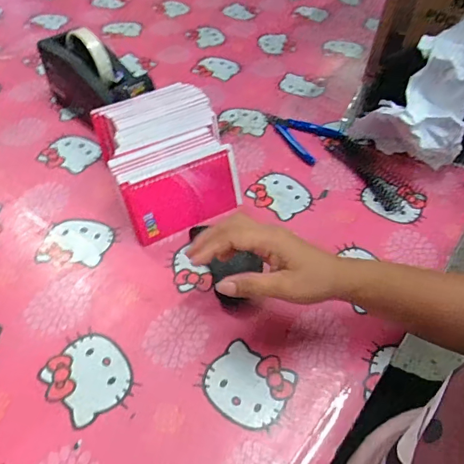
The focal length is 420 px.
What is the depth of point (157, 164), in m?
0.496
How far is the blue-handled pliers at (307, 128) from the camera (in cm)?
64.1
